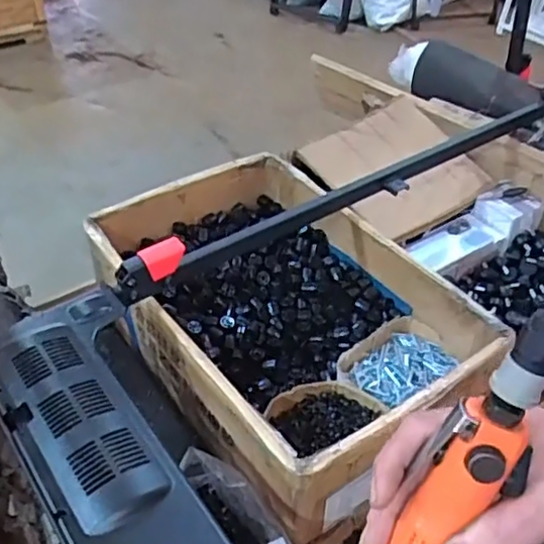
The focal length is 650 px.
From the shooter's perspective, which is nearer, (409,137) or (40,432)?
(40,432)

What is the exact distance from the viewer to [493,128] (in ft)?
3.45

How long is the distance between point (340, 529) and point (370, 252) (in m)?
0.39

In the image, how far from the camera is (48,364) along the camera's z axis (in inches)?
26.12

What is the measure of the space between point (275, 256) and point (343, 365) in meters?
0.22

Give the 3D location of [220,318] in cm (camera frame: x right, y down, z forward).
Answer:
(-7.7, 7.0, 97.1)

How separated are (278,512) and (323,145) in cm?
67.9

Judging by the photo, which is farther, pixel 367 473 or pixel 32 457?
pixel 367 473

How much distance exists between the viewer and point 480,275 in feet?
3.48

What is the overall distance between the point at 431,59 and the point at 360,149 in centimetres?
25.9

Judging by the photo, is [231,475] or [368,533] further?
[231,475]

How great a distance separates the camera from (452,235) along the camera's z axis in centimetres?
109.7

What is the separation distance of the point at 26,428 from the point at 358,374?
44.1 cm

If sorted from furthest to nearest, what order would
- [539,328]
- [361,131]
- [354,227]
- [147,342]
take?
[361,131] > [354,227] > [147,342] > [539,328]

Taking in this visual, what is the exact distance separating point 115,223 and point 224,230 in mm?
193

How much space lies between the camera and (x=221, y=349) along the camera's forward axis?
920mm

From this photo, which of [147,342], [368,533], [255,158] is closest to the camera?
[368,533]

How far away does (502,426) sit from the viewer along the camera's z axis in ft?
1.10

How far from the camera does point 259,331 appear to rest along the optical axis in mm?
948

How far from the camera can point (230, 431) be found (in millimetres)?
733

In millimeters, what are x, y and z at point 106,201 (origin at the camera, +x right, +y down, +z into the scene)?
(-660, -280, 2607)

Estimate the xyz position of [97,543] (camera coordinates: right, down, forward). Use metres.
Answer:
(-0.144, 0.224, 0.530)

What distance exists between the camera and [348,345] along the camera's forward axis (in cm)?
94.2
